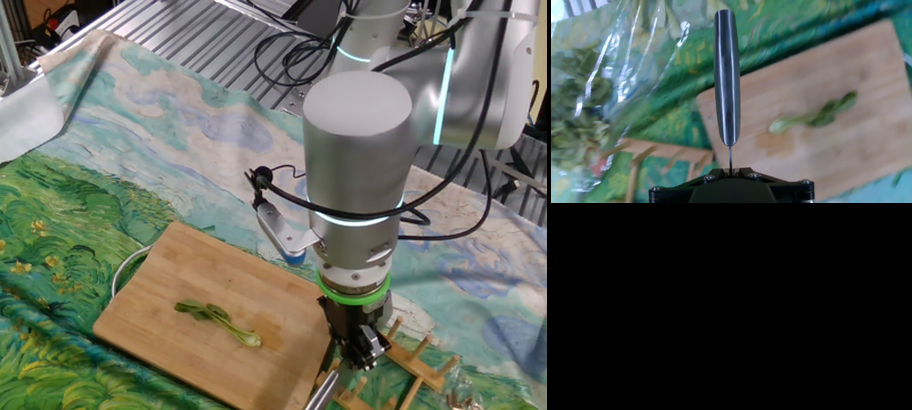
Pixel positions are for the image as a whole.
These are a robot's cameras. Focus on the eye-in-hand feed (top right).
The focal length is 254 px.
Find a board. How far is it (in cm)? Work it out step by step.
Pixel: (866, 84)
Edges: (797, 54), (849, 188)
Apparent span = √((849 − 797)² + (188 − 54)²) = 144 px
True span ≈ 23.6 cm
Depth = focal length × true span / apparent span = 254 × 23.6 / 144 = 41.6 cm
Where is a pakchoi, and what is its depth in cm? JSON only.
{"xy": [816, 115], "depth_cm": 41.0}
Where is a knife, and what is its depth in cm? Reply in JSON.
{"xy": [728, 79], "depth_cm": 16.1}
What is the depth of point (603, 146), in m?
0.431
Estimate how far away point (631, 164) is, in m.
0.436
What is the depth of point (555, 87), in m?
0.412
